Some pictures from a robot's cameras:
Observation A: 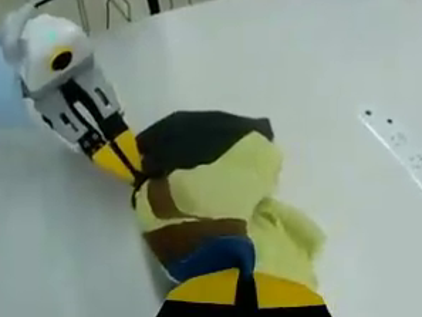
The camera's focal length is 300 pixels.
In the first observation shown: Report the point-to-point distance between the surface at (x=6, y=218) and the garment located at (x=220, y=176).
303 mm.
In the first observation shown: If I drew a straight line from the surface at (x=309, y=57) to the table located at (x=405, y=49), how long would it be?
217 mm.
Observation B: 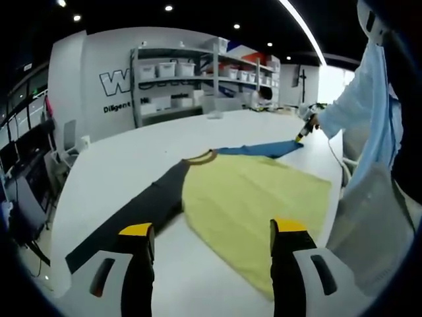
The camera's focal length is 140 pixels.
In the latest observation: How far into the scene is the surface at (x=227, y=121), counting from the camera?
1015 mm.
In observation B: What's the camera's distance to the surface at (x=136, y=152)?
536 mm.
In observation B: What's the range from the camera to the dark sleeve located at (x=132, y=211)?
254 mm.
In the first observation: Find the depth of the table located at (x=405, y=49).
469 mm.
